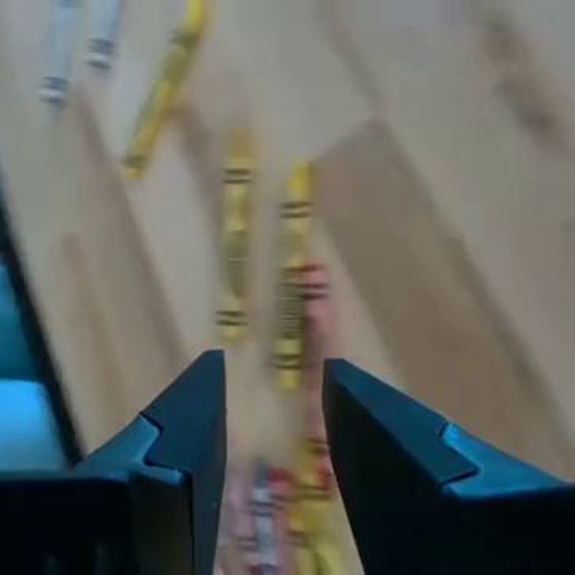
How far across, left or right, is the yellow crayon near (x=240, y=150) from the jaws (cm)? Roughly is fine.

left: 1

How far is the yellow crayon near (x=240, y=150) beyond where the jaws currently end, along the gripper axis (cm)? Roughly is fine. Leave out the unit.

14

